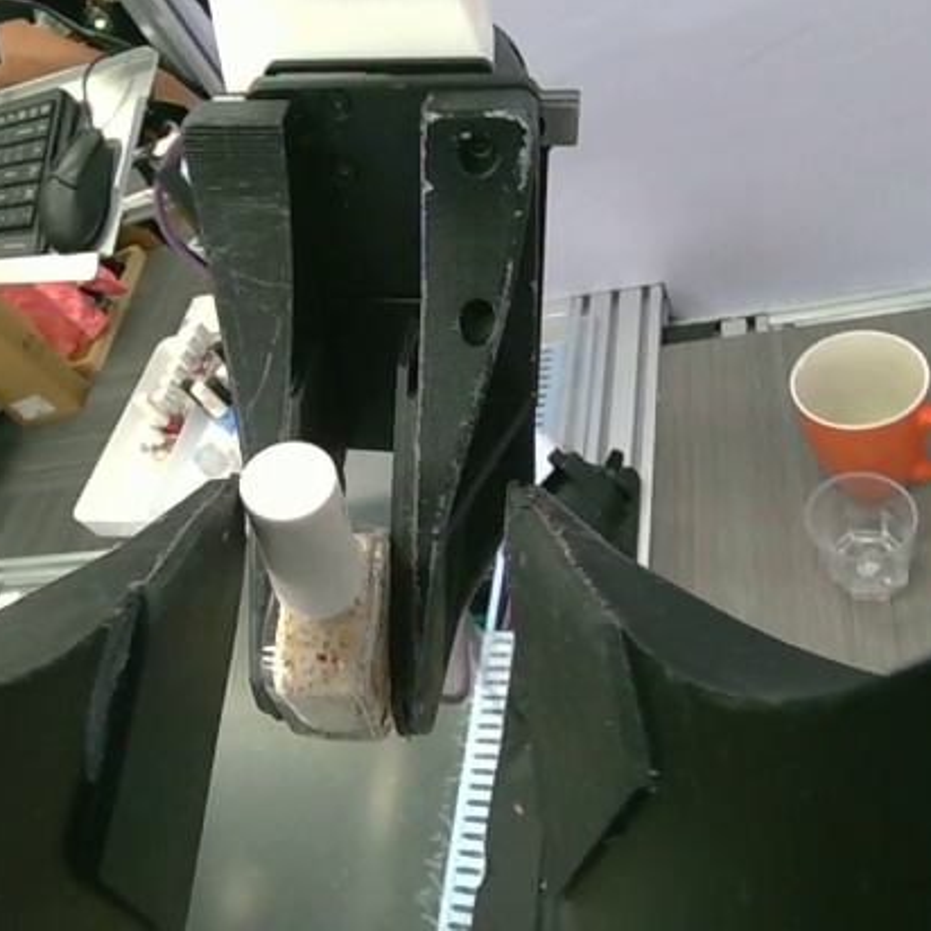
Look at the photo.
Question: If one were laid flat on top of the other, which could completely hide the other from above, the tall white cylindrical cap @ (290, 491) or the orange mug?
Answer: The orange mug

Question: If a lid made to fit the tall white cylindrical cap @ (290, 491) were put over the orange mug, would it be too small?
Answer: Yes

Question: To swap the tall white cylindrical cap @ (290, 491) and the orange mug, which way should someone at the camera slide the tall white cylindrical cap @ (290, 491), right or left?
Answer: Right

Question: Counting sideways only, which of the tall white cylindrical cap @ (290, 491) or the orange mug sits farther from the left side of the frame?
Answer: The orange mug

